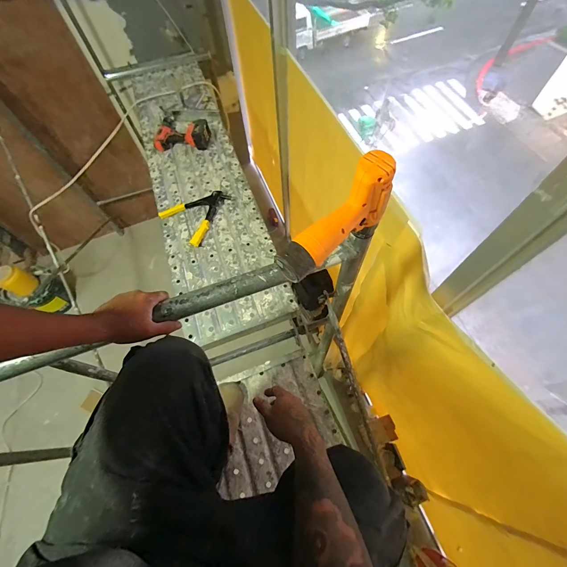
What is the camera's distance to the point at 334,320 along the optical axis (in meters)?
0.74

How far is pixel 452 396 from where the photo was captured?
0.78 metres

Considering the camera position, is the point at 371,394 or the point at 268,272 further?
the point at 371,394

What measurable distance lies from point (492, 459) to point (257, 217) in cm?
101.0

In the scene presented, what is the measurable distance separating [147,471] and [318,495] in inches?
9.28

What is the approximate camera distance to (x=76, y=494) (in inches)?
14.86

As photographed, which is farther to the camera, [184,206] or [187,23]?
[187,23]

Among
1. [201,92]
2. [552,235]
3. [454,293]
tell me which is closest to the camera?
[552,235]

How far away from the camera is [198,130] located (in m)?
1.19

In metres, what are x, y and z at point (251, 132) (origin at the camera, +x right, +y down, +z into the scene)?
(-0.258, -1.227, 2.332)

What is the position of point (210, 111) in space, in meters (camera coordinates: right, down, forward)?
(-0.357, -0.838, 1.399)

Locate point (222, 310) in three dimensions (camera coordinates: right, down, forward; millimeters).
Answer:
(-202, 89, 948)

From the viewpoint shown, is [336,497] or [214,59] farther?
[214,59]

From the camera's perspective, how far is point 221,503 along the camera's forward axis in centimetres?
41.4

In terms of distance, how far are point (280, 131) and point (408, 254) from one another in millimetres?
1027

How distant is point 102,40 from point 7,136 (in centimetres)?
74.0

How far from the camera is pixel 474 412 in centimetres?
72.4

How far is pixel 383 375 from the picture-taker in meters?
1.14

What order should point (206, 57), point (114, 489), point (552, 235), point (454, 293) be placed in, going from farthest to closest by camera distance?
point (206, 57) > point (454, 293) > point (552, 235) > point (114, 489)

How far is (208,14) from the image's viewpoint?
1626mm

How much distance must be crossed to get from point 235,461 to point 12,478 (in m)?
2.16

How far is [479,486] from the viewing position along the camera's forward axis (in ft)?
2.82

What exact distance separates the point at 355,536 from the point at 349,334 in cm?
112.8
